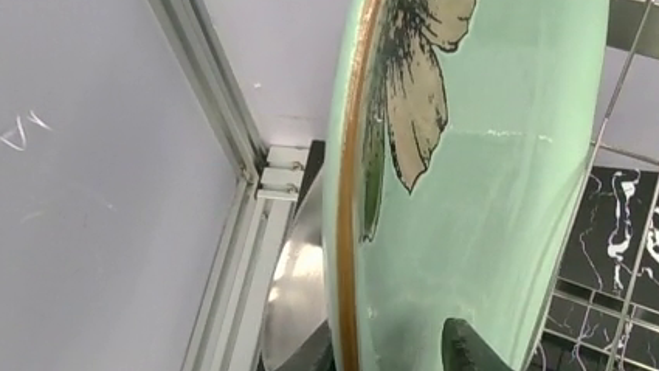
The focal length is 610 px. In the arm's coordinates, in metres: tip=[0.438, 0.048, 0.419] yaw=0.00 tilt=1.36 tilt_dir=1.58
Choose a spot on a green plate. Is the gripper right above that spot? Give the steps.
Green plate: pixel (484, 110)
Going straight down, the gripper lands at: (400, 334)
Gap right in the picture ≈ 0.022 m
Gap up in the picture ≈ 0.059 m
Picture right, in the arm's axes = (cos(yaw), sin(yaw)) = (cos(0.00), sin(0.00)) = (1.000, 0.000)
Picture up, in the arm's axes = (-sin(yaw), cos(yaw)) = (0.000, 1.000)
Move = gap right × picture right + gap up × picture up = 0.022 × (1.000, 0.000) + 0.059 × (0.000, 1.000) = (0.022, 0.059) m
New position = tip + move = (0.438, 0.048) + (0.022, 0.059) = (0.460, 0.107) m
Length of the move = √(0.022² + 0.059²) = 0.063 m
Lined up (within 0.02 m)? 0.063 ≥ 0.02, so no
